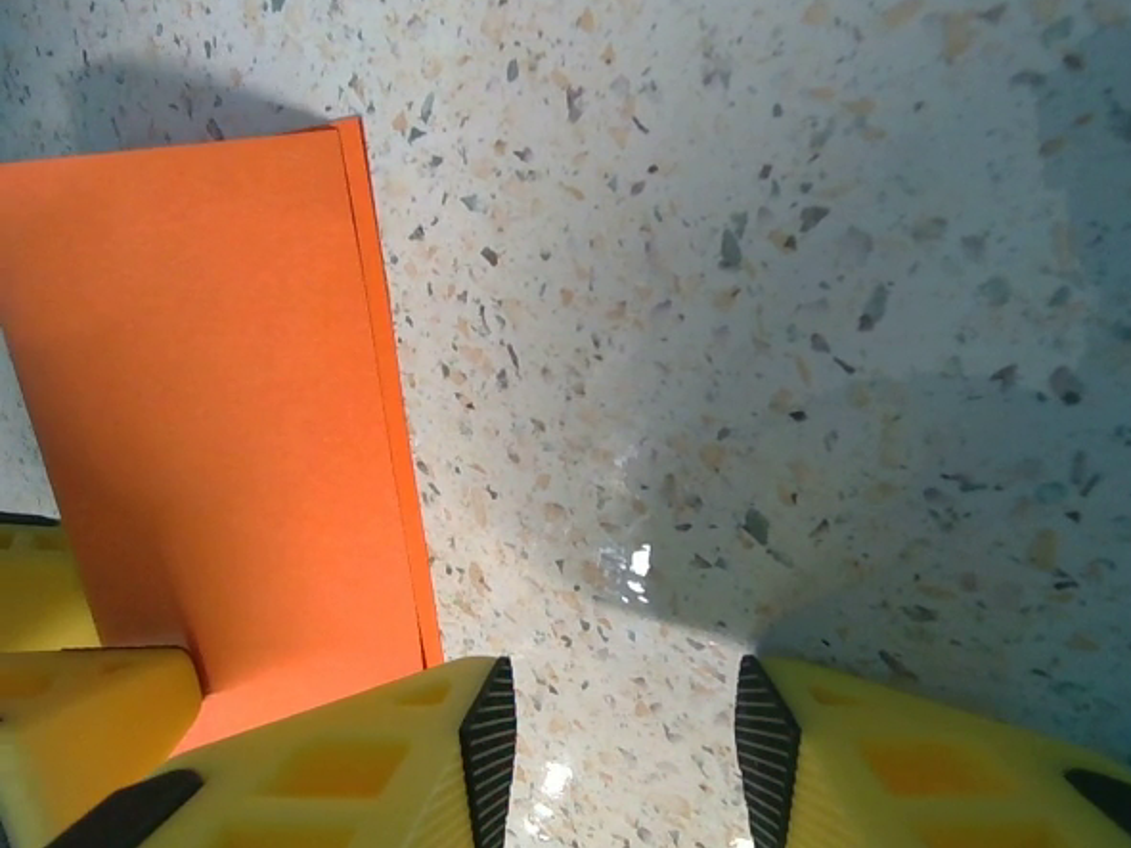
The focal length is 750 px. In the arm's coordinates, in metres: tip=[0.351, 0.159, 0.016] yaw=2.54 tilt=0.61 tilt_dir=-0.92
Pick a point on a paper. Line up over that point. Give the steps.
Paper: pixel (213, 410)
Going straight down, the gripper lands at: (663, 657)
Error right in the picture ≈ -0.086 m
Error up in the picture ≈ 0.025 m
Picture right, in the arm's axes = (cos(yaw), sin(yaw)) = (cos(2.54), sin(2.54)) = (-0.824, 0.566)
Picture up, in the arm's axes = (-sin(yaw), cos(yaw)) = (-0.566, -0.824)
Move = error right × picture right + error up × picture up = -0.086 × (-0.824, 0.566) + 0.025 × (-0.566, -0.824) = (0.057, -0.069) m
New position = tip + move = (0.351, 0.159) + (0.057, -0.069) = (0.408, 0.090) m
Length of the move = √(0.057² + (-0.069)²) = 0.089 m
Lined up already (within 0.02 m)? 0.089 ≥ 0.02, so no
